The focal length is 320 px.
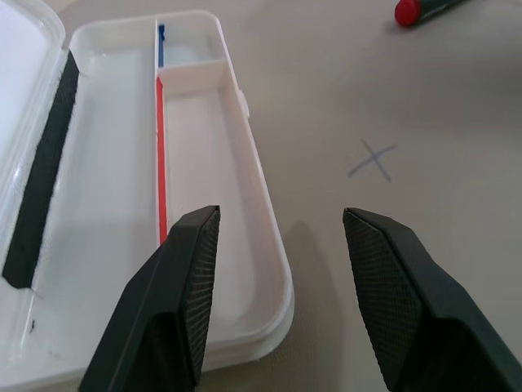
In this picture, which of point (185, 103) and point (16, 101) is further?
point (185, 103)

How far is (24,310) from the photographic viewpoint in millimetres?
109

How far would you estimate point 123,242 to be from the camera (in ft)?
0.427

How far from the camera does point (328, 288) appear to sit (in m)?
0.107

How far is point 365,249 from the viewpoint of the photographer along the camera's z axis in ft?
0.278

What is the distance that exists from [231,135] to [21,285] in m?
0.107

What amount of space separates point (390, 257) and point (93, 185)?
0.131m

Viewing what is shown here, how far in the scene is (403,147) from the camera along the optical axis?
155mm

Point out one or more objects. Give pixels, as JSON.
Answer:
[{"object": "red marker", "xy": [424, 9]}]

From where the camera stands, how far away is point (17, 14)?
0.147 meters

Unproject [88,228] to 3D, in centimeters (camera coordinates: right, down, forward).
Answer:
(-7.2, 1.3, 13.4)

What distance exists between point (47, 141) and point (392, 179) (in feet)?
0.502

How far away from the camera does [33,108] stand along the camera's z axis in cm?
13.4

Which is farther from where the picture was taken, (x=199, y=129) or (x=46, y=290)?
(x=199, y=129)

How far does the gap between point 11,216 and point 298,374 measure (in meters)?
0.109

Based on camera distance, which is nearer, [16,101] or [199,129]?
[16,101]

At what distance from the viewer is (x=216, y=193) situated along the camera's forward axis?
0.141m

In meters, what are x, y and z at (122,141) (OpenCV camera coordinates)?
(-0.071, -0.028, 0.164)
